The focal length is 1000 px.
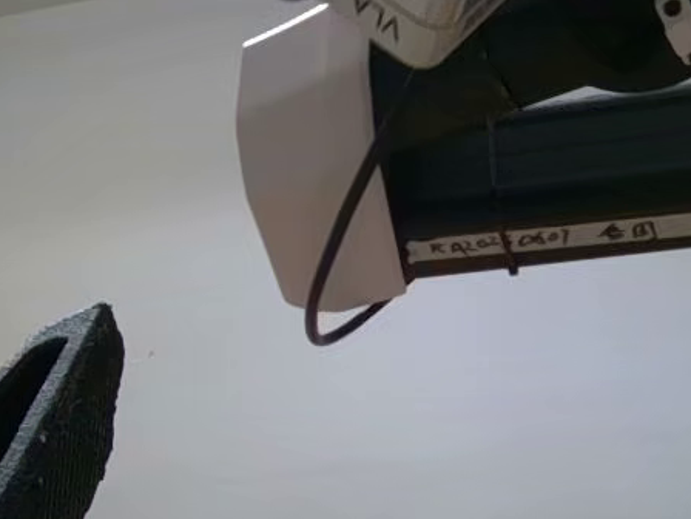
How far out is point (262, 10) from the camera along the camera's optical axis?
2.579 metres

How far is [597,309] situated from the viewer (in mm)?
1888

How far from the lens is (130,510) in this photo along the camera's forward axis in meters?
1.839

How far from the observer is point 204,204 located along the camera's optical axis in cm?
224.5

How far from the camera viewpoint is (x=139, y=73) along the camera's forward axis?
2534 millimetres

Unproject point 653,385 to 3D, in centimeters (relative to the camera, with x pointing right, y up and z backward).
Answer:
(55.6, -22.7, -176.9)

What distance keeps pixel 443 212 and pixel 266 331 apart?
5.250 feet

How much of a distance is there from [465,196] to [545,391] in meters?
1.435

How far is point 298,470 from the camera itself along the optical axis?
5.962 feet

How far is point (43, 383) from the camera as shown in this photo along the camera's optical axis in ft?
0.347

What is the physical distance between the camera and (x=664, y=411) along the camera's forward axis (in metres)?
1.731

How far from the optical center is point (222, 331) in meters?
2.036

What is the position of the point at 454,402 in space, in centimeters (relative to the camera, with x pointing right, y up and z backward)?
(20.0, -26.6, -183.4)

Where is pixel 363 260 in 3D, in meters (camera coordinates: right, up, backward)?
(0.008, -0.001, -0.444)
